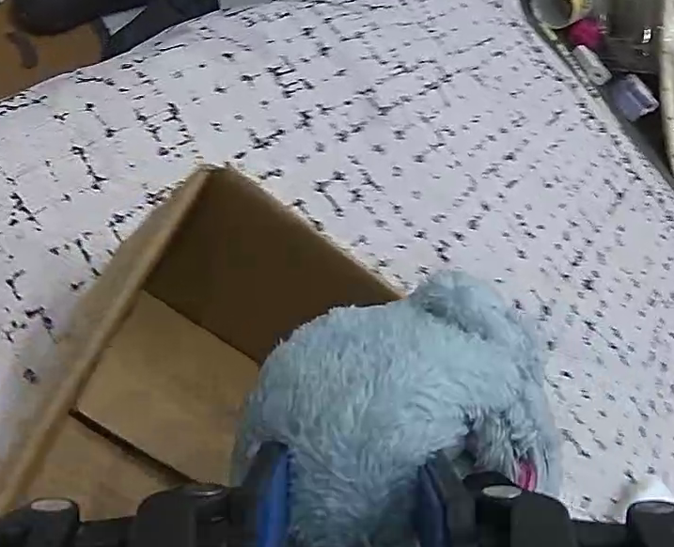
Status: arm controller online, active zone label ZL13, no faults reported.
What's the distance to the bed located at column 456, row 118 from the camera position? 51.8 cm
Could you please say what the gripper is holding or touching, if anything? A fluffy light blue plush toy
Which is farther out, pixel column 116, row 48 or pixel column 542, row 314? pixel column 116, row 48
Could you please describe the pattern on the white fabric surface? Broken dark crosshatch-like marks
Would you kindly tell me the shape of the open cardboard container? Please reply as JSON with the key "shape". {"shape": "rectangular box"}
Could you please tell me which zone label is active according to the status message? ZL13
